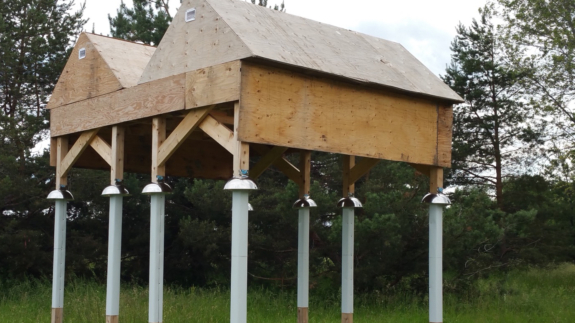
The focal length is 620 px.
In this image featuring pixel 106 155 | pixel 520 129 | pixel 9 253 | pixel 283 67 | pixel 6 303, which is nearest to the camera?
pixel 283 67

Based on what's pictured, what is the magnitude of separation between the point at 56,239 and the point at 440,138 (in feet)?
14.9

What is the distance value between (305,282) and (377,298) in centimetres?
667

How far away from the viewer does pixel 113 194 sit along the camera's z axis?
650cm

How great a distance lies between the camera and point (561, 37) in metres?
17.4

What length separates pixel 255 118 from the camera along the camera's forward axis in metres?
5.23

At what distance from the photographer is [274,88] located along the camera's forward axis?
5432mm

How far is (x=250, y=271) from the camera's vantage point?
1630cm

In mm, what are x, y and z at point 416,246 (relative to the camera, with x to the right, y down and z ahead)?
(2910, 1932, 14262)

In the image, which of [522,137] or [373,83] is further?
[522,137]

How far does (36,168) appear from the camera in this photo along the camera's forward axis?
1586cm

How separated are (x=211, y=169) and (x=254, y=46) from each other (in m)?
3.86

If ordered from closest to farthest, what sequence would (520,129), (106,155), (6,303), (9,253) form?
(106,155) → (6,303) → (9,253) → (520,129)

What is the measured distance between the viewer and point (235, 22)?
5.63 metres

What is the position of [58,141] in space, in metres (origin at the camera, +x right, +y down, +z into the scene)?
(-2.90, -0.25, 7.68)

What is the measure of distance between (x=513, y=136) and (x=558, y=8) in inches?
249

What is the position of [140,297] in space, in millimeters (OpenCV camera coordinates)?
(-2760, 2565, 11452)

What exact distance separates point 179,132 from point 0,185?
1010cm

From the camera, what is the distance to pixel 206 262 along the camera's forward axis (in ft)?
56.9

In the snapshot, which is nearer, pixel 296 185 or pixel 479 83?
pixel 296 185

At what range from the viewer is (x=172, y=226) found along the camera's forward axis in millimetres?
17546

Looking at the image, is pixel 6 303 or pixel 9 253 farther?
pixel 9 253

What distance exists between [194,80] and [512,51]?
1581 centimetres
